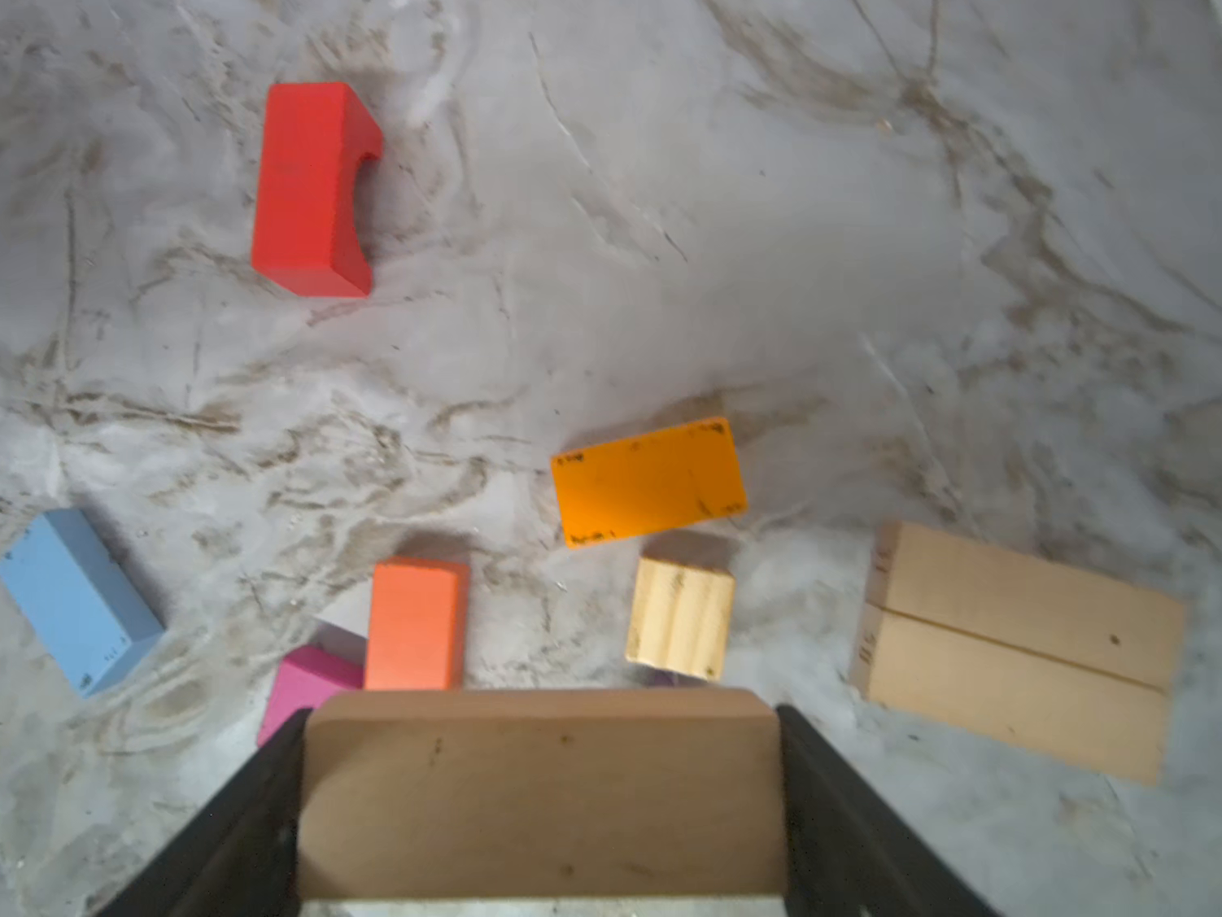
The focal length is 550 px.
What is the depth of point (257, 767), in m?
0.079
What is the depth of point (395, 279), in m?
0.207
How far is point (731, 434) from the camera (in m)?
0.172
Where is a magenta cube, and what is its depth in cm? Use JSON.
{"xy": [310, 678], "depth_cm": 18.5}
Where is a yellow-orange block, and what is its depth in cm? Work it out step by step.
Position in the image: (657, 481)
Opposite edges: (559, 504), (737, 462)
Apparent size = √((737 − 559)² + (504 − 462)²) = 183 px
Actual size ≈ 5.7 cm
Distance from the camera = focal length × actual size ÷ apparent size = 550 × 5.7 ÷ 183 = 17.1 cm
